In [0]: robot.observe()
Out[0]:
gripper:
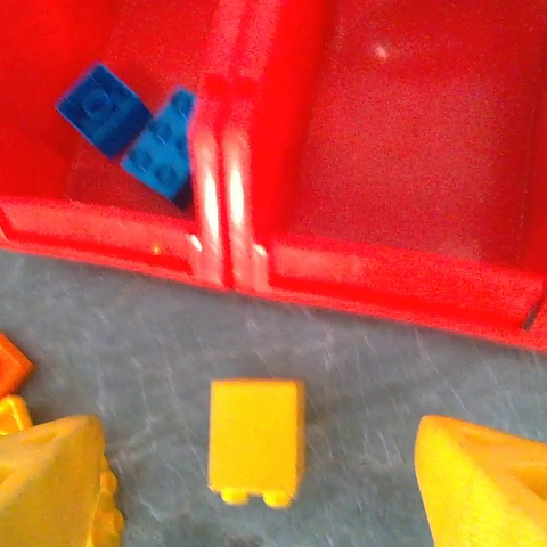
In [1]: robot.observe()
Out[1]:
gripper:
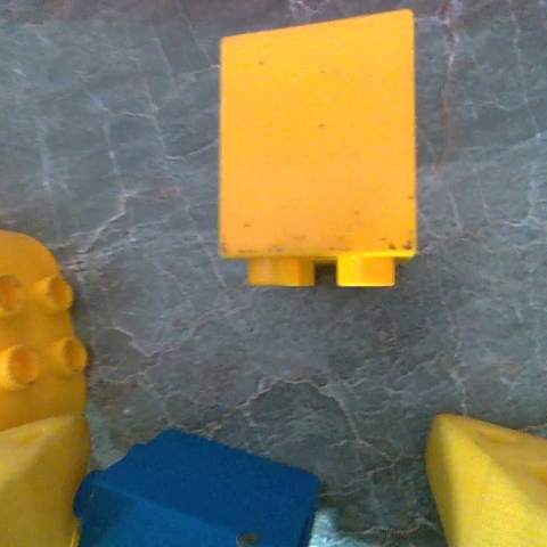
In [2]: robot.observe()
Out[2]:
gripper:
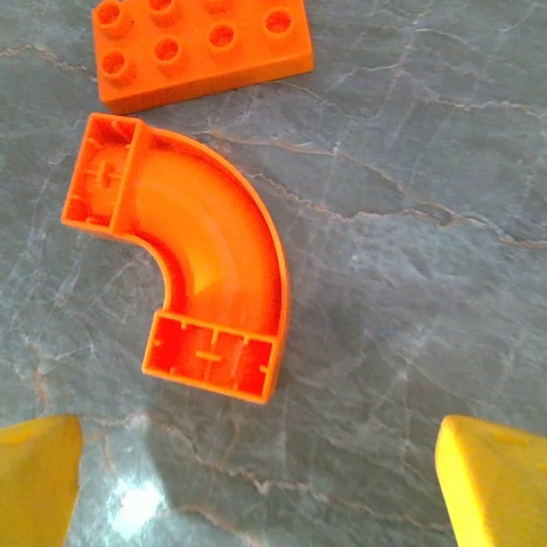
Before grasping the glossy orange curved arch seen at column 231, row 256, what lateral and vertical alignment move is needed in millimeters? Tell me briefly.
About 7 mm to the left and 25 mm up.

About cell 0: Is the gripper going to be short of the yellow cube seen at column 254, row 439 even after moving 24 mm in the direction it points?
Yes.

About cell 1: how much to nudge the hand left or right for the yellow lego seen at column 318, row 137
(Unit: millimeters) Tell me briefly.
Roughly 9 mm to the right.

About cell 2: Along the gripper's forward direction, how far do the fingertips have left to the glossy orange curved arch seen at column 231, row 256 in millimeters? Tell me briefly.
37 mm or so.

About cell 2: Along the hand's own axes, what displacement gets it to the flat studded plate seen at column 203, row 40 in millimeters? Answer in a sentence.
I'd say 16 mm to the left, 76 mm up and 76 mm forward.

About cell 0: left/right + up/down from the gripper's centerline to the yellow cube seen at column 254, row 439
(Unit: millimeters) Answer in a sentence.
Shift 2 mm to the left and 53 mm down.

